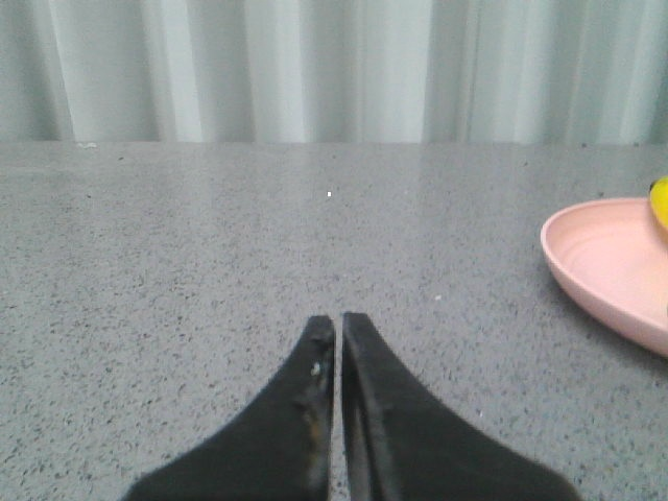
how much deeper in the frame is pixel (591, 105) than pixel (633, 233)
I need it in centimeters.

28.5

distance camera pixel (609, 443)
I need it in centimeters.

20.8

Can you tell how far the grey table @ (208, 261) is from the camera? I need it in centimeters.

36.0

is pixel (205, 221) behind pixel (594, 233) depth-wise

Yes

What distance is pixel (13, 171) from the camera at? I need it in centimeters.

56.1

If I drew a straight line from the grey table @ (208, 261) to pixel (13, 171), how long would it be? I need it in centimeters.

33.9

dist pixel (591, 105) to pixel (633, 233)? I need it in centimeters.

34.5

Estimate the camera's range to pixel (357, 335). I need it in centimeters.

10.2

